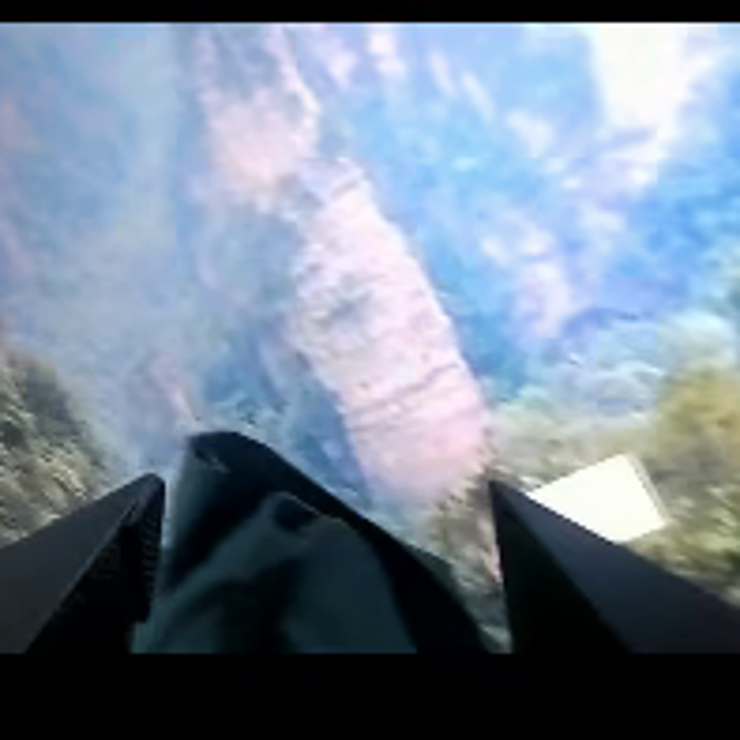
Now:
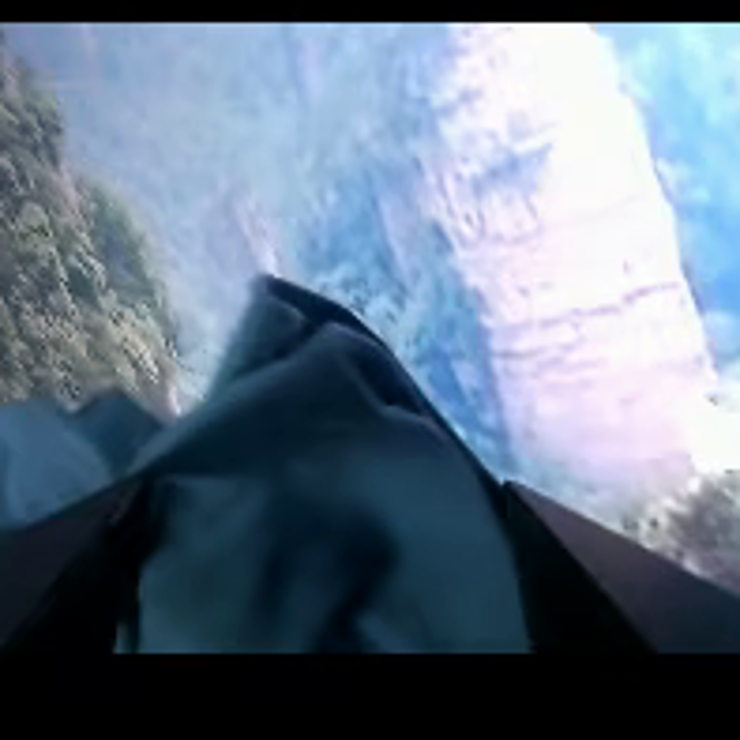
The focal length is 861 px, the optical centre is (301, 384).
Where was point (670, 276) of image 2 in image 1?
[452, 359]
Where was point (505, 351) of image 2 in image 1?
[355, 427]
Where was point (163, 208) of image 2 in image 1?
[90, 372]
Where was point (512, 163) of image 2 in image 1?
[347, 306]
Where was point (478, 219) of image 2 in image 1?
[328, 345]
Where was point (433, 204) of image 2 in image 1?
[296, 341]
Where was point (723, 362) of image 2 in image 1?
[488, 407]
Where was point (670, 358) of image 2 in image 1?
[459, 411]
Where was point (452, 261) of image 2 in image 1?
[313, 375]
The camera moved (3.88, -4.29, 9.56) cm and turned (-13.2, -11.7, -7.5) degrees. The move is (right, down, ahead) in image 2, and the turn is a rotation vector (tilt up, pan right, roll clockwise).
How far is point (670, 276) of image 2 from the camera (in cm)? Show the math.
In image 1: (452, 359)
Lens distortion: small
Corrected for the turn = (452, 359) rotated by (13.2, 11.7, 7.5) degrees = (667, 182)
Parallax in y = 182 - 276 = -94 px
Pixels from centre = 182 - 384 = -202 px
Depth = (focal length × move down - pixels from centre × move ahead) / parallax = (861 × (-4.29) - (-202) × 9.56) / (-94) = (-3693.69 - (-1931.12)) / (-94) = -1762.57 / (-94) = 18.8 cm
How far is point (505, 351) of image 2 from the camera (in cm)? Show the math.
In image 1: (355, 427)
Lens distortion: small
Corrected for the turn = (355, 427) rotated by (13.2, 11.7, 7.5) degrees = (546, 244)
Parallax in y = 244 - 351 = -107 px
Pixels from centre = 244 - 384 = -140 px
Depth = (focal length × move down - pixels from centre × move ahead) / parallax = (861 × (-4.29) - (-140) × 9.56) / (-107) = (-3693.69 - (-1338.4)) / (-107) = -2355.29 / (-107) = 22.0 cm
